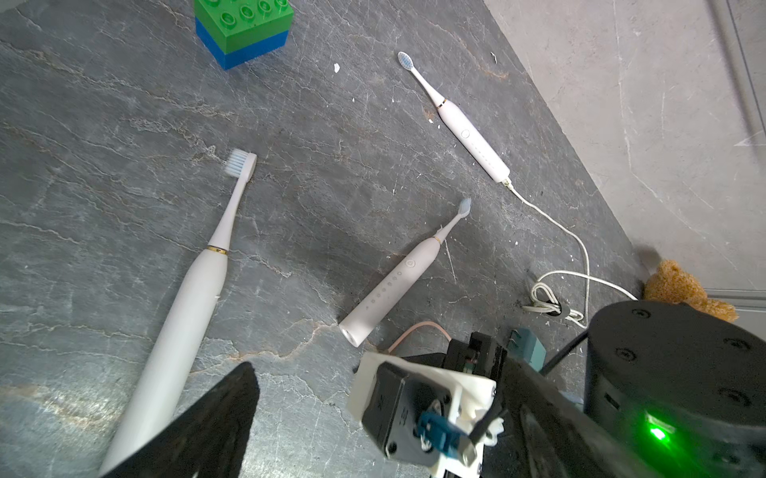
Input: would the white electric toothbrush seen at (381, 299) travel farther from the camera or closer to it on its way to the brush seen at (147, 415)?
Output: Closer
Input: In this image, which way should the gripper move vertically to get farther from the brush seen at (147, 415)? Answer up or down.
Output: Up
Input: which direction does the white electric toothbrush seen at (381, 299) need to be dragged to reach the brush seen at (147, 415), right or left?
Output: Left
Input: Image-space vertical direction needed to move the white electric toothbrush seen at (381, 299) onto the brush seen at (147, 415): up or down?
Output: Down
